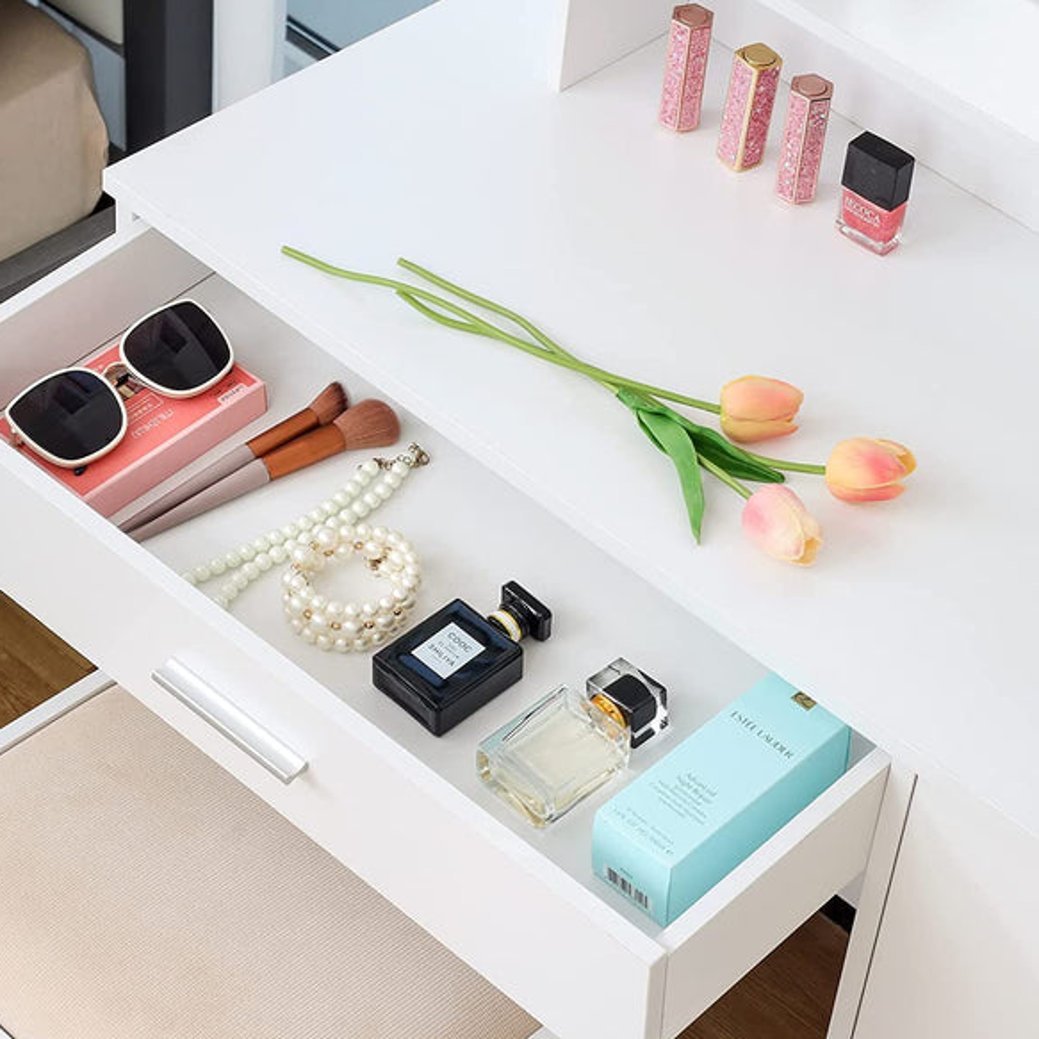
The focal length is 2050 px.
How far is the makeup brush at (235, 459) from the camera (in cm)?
131.7
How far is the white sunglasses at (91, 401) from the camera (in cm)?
131.7
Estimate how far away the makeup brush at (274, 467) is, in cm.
131.5
